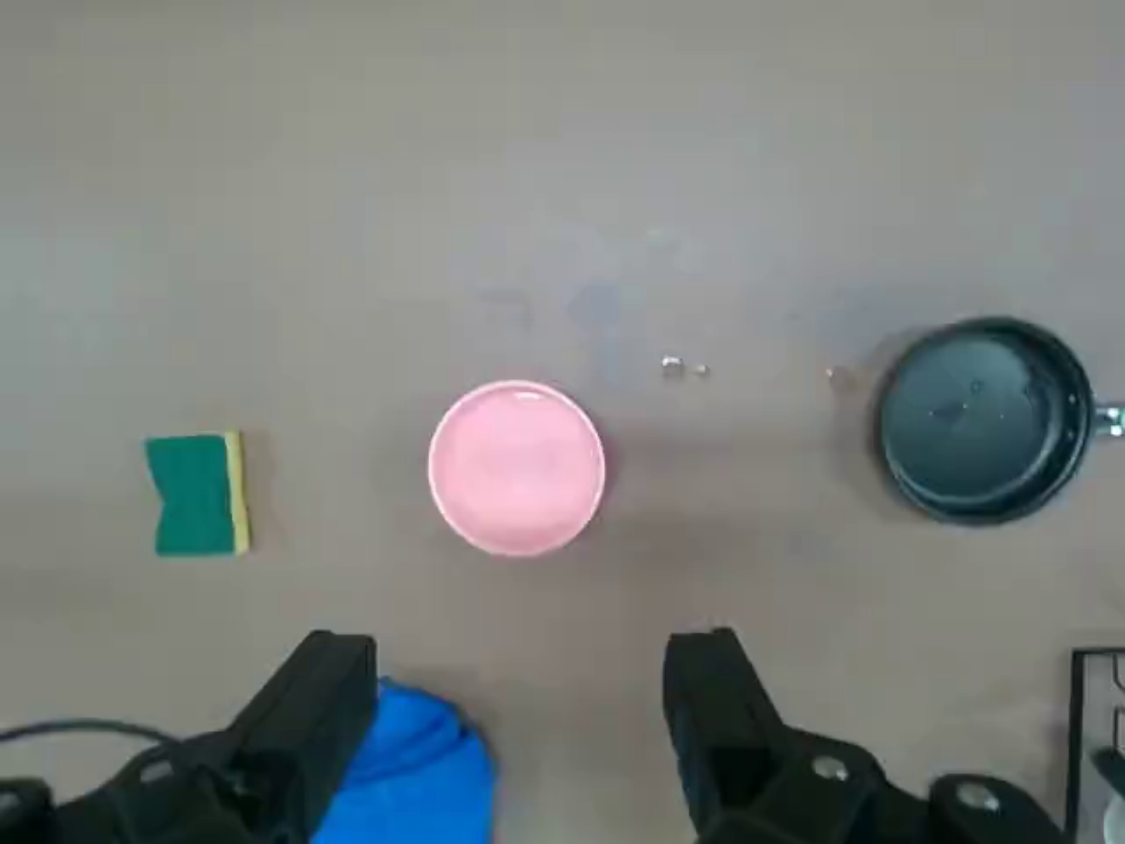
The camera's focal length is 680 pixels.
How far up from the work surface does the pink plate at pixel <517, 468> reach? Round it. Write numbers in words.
four centimetres
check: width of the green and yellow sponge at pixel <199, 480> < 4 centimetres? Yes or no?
no
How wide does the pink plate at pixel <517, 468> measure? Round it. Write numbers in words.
fourteen centimetres
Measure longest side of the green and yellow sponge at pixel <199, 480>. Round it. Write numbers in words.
ten centimetres
